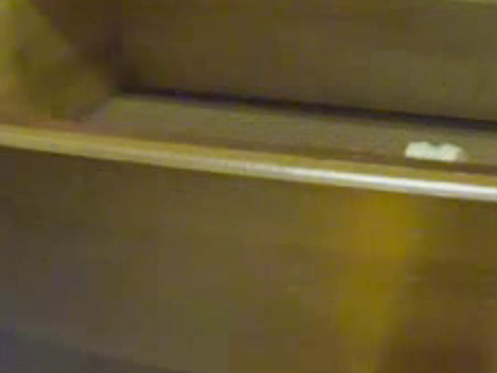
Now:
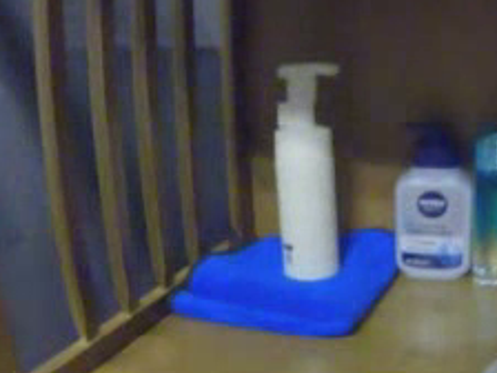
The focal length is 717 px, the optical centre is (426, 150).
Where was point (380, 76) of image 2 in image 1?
out of view
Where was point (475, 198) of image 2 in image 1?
out of view
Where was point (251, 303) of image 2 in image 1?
out of view
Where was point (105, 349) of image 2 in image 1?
out of view
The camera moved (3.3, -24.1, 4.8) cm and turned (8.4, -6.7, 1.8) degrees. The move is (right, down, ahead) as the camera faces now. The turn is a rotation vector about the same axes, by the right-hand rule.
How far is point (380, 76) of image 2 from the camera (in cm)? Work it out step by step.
Match in image 1: out of view, so can't triangulate
Depth ≈ 57.6 cm
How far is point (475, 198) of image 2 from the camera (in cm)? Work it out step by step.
Match in image 1: out of view, so can't triangulate
Depth ≈ 54.5 cm
